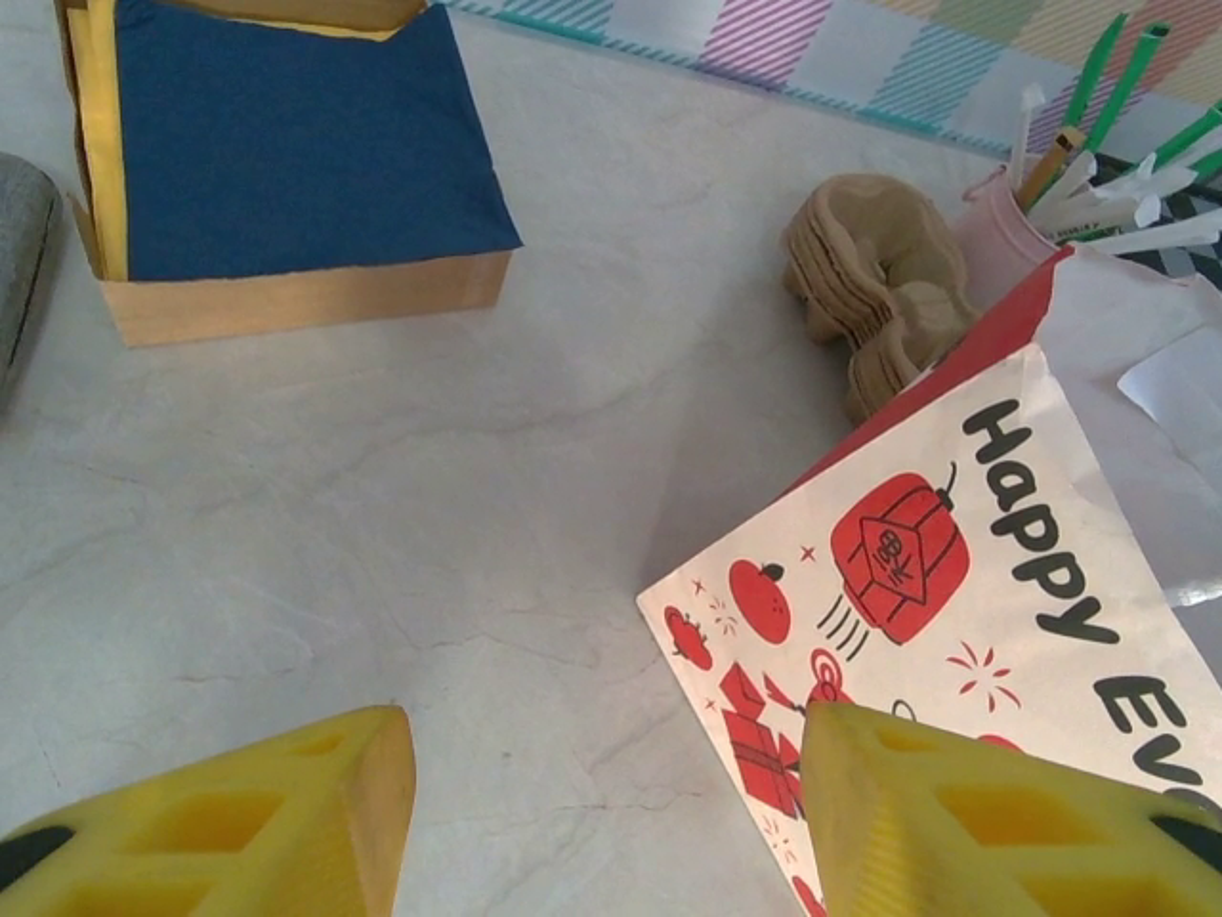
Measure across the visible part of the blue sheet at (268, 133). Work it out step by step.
Real span ≈ 19.7 cm
Opposite edges: (122, 142), (478, 122)
Span in pixels = √((478 − 122)² + (142 − 122)²) = 357 px
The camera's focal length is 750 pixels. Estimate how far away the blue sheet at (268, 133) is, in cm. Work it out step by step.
Distance = focal length × real span / span in pixels = 750 × 19.7 / 357 = 41.4 cm
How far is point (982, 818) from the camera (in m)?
0.071
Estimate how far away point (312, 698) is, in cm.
34.7
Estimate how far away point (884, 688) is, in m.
0.258
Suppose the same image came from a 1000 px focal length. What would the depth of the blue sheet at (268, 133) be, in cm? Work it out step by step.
Distance = focal length × real span / span in pixels = 1000 × 19.7 / 357 = 55.2 cm
